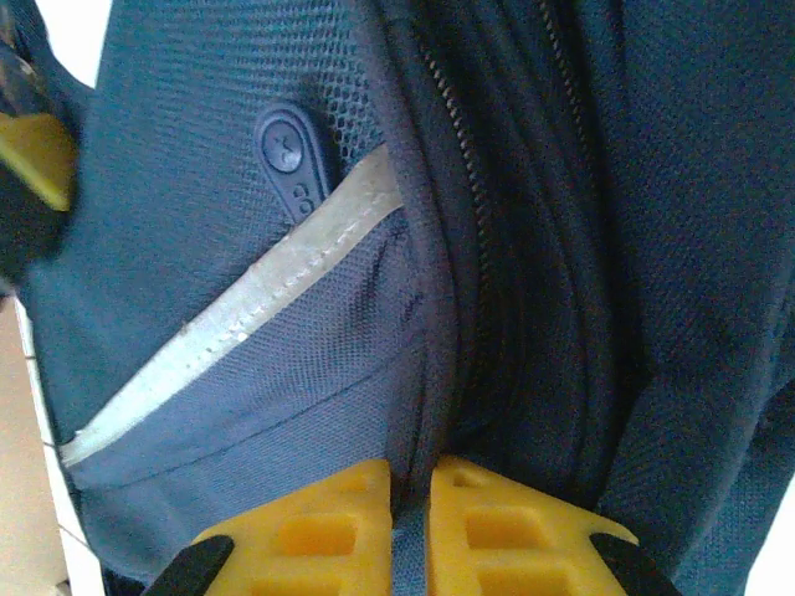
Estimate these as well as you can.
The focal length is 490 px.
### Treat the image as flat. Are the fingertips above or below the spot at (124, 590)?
In the image, the fingertips are above the spot at (124, 590).

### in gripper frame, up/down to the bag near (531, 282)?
Looks like 38 mm up.

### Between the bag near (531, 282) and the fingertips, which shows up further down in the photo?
In the photo, the fingertips appear further down.

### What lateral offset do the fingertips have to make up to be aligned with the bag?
21 mm to the right, roughly.

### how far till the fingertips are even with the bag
8 mm or so.

